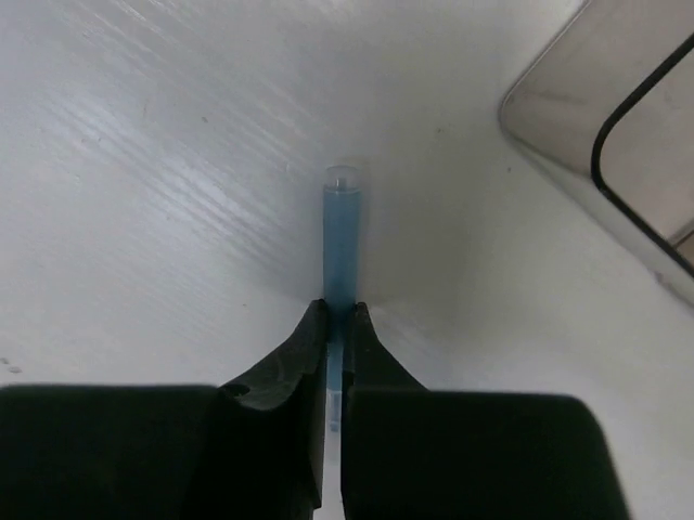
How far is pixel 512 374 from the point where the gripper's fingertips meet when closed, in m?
0.07

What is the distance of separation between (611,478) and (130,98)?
0.458 feet

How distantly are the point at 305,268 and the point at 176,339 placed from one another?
5.9 centimetres

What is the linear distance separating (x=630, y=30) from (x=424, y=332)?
4.33 inches

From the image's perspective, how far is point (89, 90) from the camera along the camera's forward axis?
12.2 cm

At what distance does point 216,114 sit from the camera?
12.4cm

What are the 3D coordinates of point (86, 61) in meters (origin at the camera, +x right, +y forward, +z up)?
(-0.076, 0.119, 0.055)

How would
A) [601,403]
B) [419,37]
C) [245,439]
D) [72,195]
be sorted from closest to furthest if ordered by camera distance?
[245,439], [419,37], [72,195], [601,403]

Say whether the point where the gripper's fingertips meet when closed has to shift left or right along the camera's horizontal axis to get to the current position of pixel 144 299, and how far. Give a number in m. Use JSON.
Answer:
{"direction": "left", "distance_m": 0.070}

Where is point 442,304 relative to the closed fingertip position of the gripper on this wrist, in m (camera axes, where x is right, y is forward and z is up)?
(0.036, 0.002, 0.002)

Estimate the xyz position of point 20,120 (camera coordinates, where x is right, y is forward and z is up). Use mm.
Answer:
(-101, 126, 41)

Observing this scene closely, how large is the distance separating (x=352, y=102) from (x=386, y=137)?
14 millimetres

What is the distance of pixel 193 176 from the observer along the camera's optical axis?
0.13 meters

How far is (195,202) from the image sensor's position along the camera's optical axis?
13.6 cm

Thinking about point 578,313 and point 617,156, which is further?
point 578,313

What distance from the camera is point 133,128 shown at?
0.13m

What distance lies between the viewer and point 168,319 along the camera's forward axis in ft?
0.51

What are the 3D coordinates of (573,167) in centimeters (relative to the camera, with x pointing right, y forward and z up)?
(6.6, 12.9, 2.7)

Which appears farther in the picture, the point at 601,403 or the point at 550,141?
the point at 601,403

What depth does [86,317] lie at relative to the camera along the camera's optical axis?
0.15 metres

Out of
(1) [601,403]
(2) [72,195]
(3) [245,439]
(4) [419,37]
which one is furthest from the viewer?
(1) [601,403]

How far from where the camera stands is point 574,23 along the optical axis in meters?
0.11

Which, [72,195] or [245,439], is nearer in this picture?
[245,439]

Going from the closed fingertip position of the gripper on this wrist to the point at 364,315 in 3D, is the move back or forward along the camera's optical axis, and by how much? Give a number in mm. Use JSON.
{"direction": "back", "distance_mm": 21}

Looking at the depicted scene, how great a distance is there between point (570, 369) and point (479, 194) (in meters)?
0.08

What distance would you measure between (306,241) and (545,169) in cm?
7.9

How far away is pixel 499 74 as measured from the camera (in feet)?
0.39
